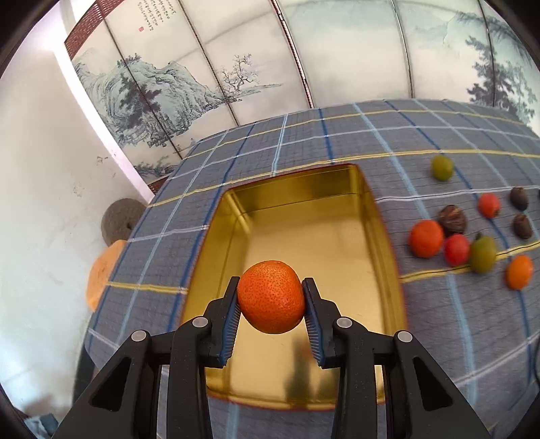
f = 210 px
Operator: Of the statements the painted screen is nearer or the orange tangerine located at (271, 295) is nearer, regarding closeness to the lens, which one is an error?
[A] the painted screen is nearer [B] the orange tangerine is nearer
Robot: [A] the painted screen is nearer
Operator: For someone standing in front of the camera and facing it, is the empty gold tin located at (371, 209) to their left or right?
[A] right [B] left
Robot: [B] left
Operator: If objects in the photo were listed from top to bottom, which of the orange tangerine located at (271, 295) or the painted screen would come later?
[A] the orange tangerine [B] the painted screen
Robot: [A] the orange tangerine
Operator: If someone denied that the painted screen is nearer the camera than the orange tangerine located at (271, 295), would they be wrong or right?
[A] wrong [B] right
Robot: [B] right
